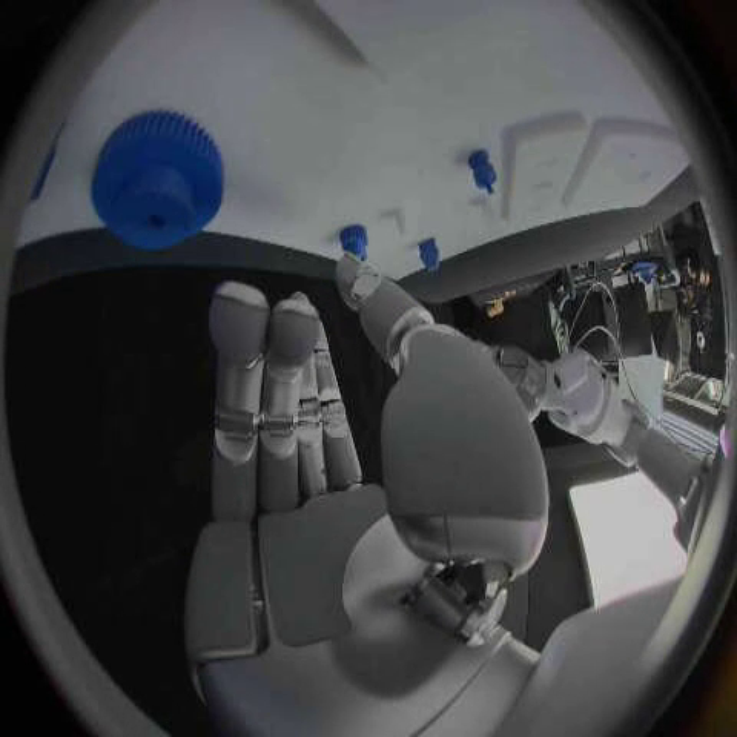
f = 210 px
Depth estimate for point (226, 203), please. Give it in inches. 3.3in
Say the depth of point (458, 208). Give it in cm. 14.1cm
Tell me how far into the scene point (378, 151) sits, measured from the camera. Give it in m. 0.083m
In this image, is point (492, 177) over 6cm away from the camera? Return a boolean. true
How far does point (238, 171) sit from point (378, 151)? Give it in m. 0.069m
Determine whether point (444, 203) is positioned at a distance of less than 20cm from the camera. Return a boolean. true
